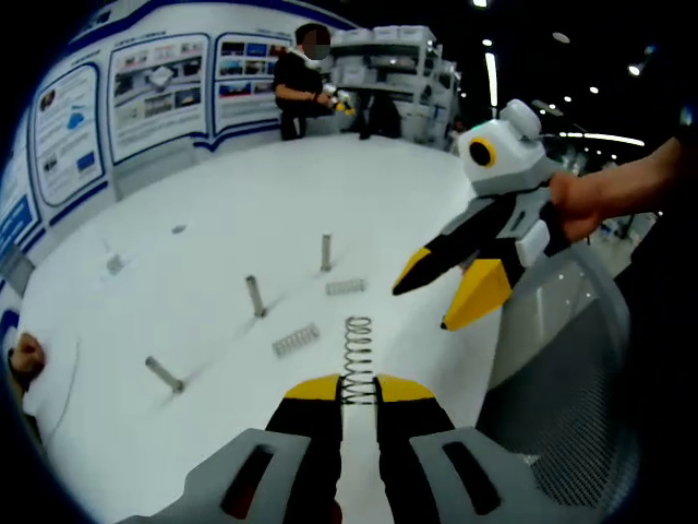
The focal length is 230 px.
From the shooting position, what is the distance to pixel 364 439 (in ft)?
0.54

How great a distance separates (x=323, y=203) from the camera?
0.51 meters

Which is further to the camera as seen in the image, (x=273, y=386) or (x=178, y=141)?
(x=178, y=141)

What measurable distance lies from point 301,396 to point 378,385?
35 mm

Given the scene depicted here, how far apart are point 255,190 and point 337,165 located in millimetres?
346

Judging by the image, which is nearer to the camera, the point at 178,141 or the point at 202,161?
the point at 178,141

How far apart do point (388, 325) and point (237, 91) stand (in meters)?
2.49

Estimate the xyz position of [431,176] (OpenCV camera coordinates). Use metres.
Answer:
(0.302, -0.350, 0.808)

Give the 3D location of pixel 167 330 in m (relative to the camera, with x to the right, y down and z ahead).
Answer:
(-0.238, 0.081, 0.218)

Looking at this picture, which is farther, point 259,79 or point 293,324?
point 259,79

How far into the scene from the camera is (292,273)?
324 millimetres

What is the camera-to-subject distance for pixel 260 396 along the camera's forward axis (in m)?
0.18

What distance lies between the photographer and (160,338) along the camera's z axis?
20.6cm

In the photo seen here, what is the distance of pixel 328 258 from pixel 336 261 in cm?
3.1

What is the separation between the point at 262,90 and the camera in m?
1.77

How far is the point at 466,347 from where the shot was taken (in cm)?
24.7

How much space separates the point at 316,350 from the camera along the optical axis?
23.4cm

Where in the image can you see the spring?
(357, 353)
